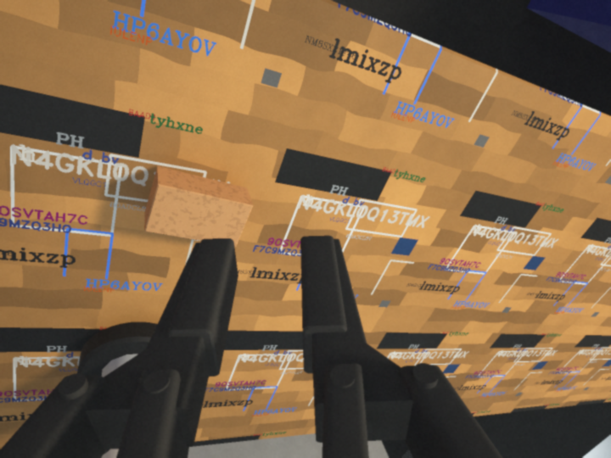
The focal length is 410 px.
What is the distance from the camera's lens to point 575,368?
2.369 feet

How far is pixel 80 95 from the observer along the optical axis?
0.800 feet

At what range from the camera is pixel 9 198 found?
10.50 inches

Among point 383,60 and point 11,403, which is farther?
point 11,403

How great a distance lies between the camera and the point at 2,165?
254 mm

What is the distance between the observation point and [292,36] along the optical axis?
0.852 feet

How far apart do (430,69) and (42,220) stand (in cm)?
29.9

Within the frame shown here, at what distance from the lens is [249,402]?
19.10 inches

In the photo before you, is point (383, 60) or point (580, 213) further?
point (580, 213)

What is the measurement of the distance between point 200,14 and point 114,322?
26.0 cm

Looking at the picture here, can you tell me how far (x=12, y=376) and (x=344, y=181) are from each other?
1.098 feet

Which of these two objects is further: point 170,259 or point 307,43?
point 170,259

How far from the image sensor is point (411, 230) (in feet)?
1.29

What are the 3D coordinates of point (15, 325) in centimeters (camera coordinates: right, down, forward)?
(-23.2, 7.7, 32.5)

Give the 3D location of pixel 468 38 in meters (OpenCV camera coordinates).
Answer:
(0.442, -0.518, 1.102)

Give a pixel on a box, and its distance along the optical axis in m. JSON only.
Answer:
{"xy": [196, 207], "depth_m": 0.280}

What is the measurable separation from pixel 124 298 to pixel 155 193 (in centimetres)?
12.4

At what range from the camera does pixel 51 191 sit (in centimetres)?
27.2
